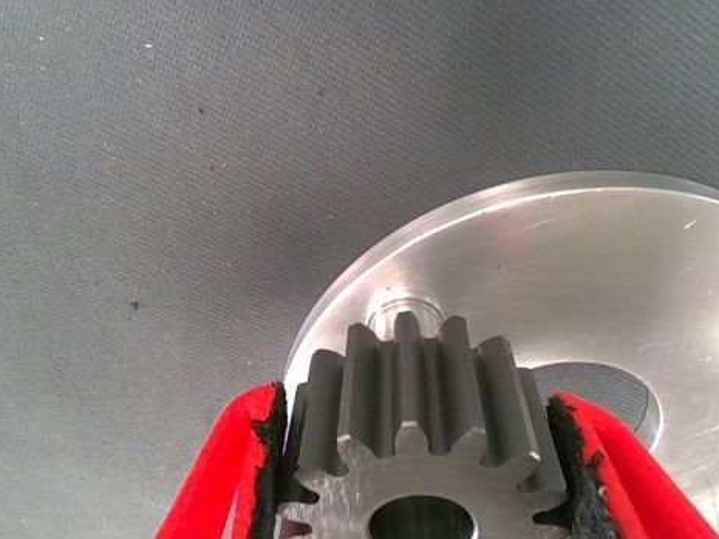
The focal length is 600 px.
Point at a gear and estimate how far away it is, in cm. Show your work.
Pixel: (422, 465)
Endpoints: (285, 464), (555, 456)
Size in pixels = √((555 − 285)² + (464 − 456)²) = 270 px
Physical size ≈ 3.6 cm
Distance = focal length × physical size / size in pixels = 600 × 3.6 / 270 = 8.0 cm
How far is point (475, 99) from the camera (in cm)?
10.8
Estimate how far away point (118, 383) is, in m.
0.146
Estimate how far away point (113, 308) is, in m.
0.134
